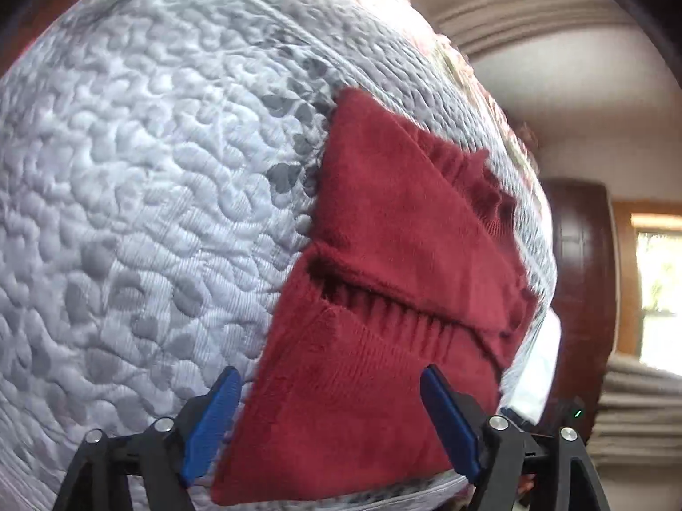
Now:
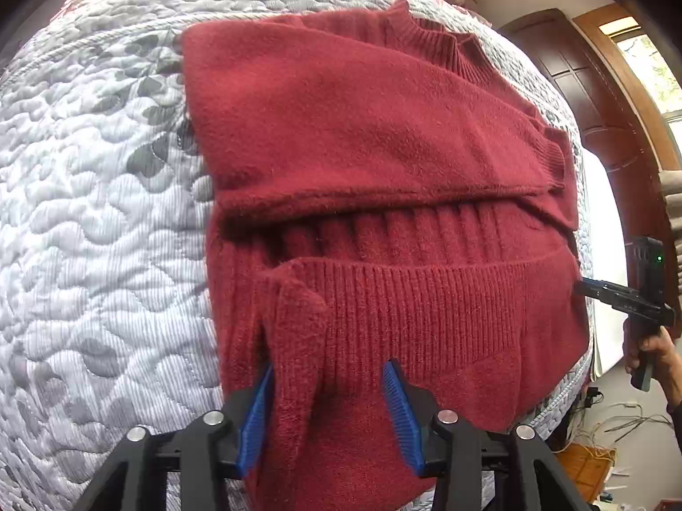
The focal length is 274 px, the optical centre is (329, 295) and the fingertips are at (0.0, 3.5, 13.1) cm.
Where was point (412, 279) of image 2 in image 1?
[387, 351]
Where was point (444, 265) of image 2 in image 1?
[408, 351]
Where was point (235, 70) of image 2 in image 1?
[365, 155]
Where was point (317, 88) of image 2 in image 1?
[400, 198]
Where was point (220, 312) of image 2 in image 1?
[281, 314]
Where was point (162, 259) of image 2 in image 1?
[260, 256]
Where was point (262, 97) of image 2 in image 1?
[371, 187]
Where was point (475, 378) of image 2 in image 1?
[393, 432]
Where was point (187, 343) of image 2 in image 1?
[252, 322]
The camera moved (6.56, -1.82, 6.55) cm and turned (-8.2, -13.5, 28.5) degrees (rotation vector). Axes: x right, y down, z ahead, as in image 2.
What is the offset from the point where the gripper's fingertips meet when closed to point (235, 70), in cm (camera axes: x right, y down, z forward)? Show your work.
In image 1: (365, 155)
Lens distortion: too large to triangulate
Estimated depth ~ 11.3 cm
Right of the camera ~ -5.6 cm
Down from the camera ~ -13.3 cm
From the fingertips = (right, down, depth) - fingertips = (-5.6, -13.3, 11.3) - (0.0, 3.5, 13.1) = (-5.6, -16.8, -1.8) cm
If I closed now, would that point be between the fingertips? no
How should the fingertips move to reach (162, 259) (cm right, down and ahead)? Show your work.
In image 1: (260, 256)
Lens distortion: too large to triangulate
Estimated depth ~ 11.6 cm
Right of the camera ~ -8.2 cm
Down from the camera ~ -1.8 cm
From the fingertips = (right, down, depth) - fingertips = (-8.2, -1.8, 11.6) - (0.0, 3.5, 13.1) = (-8.2, -5.3, -1.5) cm
If I closed now, would that point be between the fingertips? no
